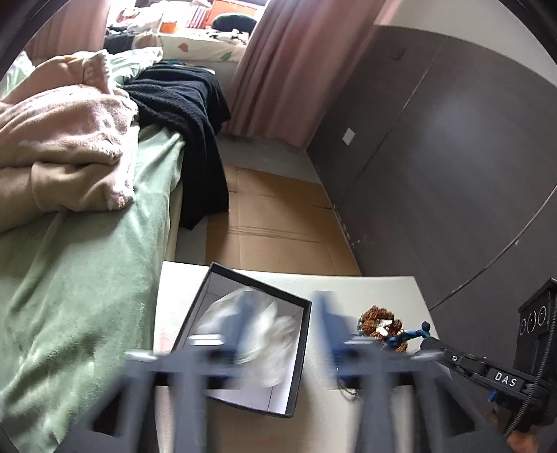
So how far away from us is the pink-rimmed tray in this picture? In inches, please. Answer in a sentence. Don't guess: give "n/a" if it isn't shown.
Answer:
n/a
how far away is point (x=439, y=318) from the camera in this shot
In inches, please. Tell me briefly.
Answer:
22.5 in or so.
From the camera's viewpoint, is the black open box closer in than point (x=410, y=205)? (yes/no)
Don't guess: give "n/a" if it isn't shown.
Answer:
yes
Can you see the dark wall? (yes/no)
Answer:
yes
